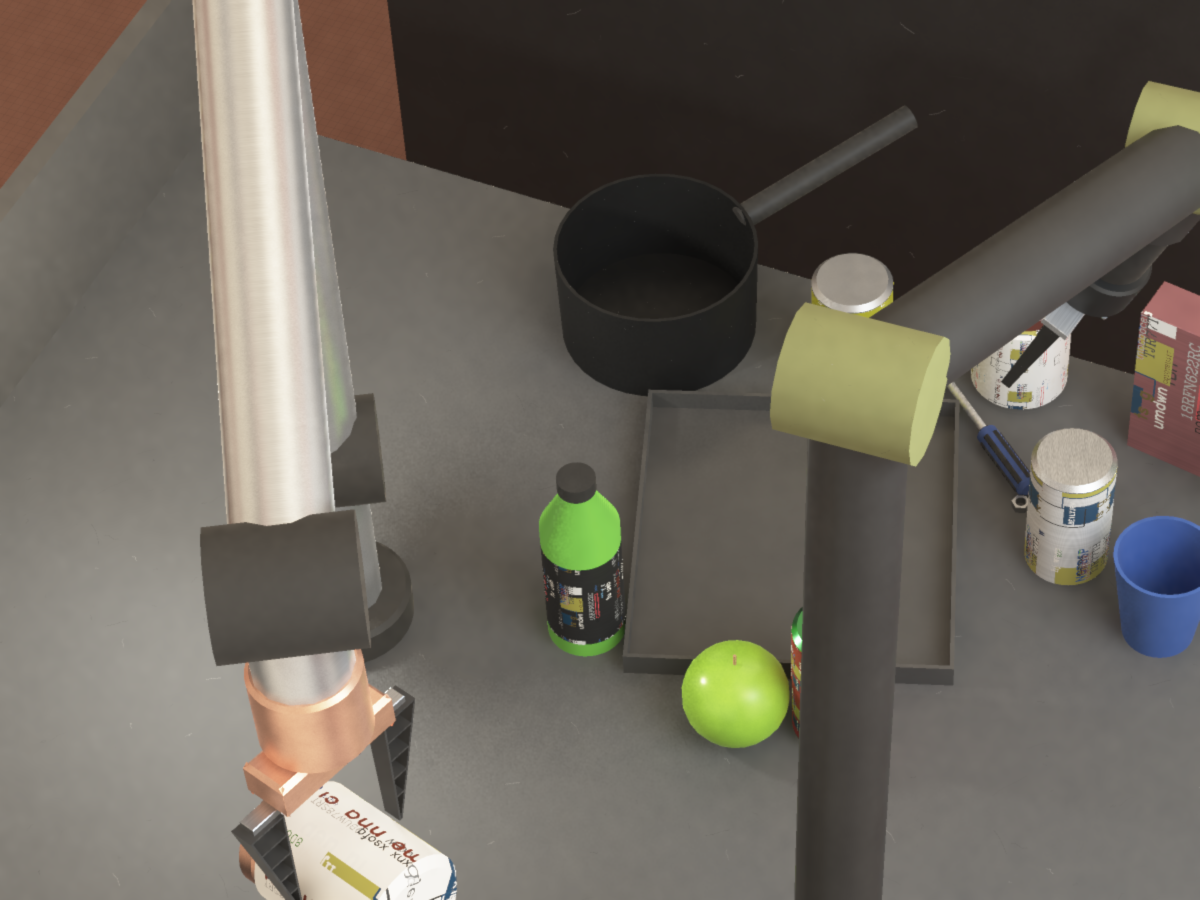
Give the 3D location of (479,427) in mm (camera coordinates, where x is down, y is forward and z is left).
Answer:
(-19, 2899, 100)

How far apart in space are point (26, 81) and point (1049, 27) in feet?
5.39

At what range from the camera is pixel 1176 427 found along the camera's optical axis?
2804 millimetres

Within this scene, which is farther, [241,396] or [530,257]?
[530,257]

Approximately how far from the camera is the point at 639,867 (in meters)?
2.61

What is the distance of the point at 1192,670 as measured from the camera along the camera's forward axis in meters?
2.70

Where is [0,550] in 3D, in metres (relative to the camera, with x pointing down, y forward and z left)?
(0.082, 2.836, 0.487)

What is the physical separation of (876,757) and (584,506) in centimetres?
55.9

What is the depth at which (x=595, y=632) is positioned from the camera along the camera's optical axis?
2717 millimetres

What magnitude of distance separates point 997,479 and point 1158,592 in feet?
0.57

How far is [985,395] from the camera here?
2885mm

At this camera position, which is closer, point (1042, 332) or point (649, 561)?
point (1042, 332)

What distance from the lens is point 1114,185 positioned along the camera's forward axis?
2068 mm

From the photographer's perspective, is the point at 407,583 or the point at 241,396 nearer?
the point at 241,396

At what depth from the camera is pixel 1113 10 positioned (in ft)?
10.13

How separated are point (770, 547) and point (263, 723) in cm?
77.7

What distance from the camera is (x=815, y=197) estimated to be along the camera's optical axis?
3.43 metres
